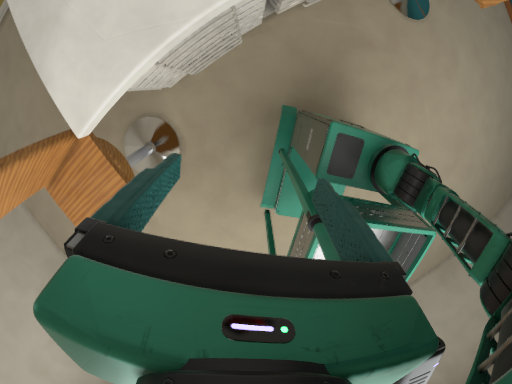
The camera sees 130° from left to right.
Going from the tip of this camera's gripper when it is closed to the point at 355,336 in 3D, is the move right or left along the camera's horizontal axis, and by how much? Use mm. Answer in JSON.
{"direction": "right", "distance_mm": 35}

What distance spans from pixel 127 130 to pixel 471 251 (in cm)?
180.0

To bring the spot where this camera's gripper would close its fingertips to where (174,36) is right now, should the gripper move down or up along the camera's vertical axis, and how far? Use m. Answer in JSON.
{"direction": "up", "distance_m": 0.377}

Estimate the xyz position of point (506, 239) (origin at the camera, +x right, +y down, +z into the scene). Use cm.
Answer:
(36.6, 6.9, 17.5)

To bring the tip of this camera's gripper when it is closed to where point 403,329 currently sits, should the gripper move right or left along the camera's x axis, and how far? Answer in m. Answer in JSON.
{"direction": "right", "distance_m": 0.054}

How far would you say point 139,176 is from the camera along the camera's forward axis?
138 mm

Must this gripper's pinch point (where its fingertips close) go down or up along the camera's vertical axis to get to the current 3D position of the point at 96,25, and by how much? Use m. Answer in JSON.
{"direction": "up", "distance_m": 0.458}

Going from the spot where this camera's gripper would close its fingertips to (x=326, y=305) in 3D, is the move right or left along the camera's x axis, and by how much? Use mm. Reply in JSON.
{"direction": "right", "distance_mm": 28}

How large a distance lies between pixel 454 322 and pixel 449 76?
7.934 ft

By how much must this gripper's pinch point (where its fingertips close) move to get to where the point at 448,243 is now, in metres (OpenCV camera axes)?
(0.372, 0.111, 0.102)

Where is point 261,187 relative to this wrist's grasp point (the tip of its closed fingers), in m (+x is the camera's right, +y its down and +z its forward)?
(0.046, -0.018, 1.394)

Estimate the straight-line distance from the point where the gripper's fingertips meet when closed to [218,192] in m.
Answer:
1.430

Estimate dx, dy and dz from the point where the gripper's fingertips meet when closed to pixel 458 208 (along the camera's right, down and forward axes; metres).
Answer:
(0.405, 0.046, 0.108)

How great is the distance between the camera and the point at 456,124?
4.490 ft

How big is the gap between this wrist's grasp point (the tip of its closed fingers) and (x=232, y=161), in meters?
1.330

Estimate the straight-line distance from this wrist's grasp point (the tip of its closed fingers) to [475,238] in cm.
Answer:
38.9

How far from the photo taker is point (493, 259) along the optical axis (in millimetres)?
188

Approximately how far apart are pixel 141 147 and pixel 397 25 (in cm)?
204.1

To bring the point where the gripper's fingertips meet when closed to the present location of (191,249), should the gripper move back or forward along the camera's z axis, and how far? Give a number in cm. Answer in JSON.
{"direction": "back", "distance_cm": 13.4}

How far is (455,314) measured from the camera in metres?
1.495
